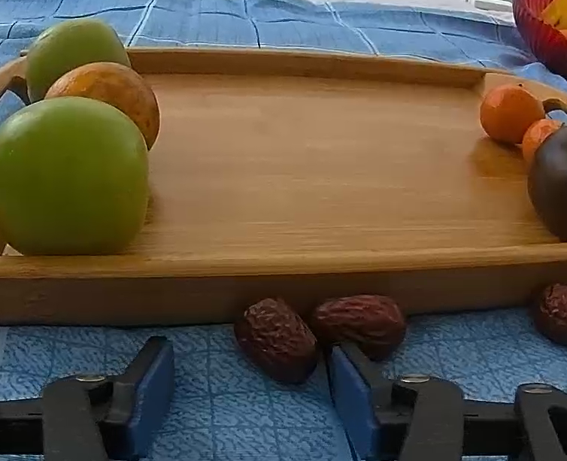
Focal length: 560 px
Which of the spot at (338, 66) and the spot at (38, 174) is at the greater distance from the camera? It's the spot at (338, 66).
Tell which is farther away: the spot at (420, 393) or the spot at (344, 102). The spot at (344, 102), by depth.
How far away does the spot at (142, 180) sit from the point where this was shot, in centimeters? Around 17.8 cm.
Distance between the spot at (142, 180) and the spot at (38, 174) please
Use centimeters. About 3.5 cm.
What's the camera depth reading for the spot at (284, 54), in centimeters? That's 38.3 cm.
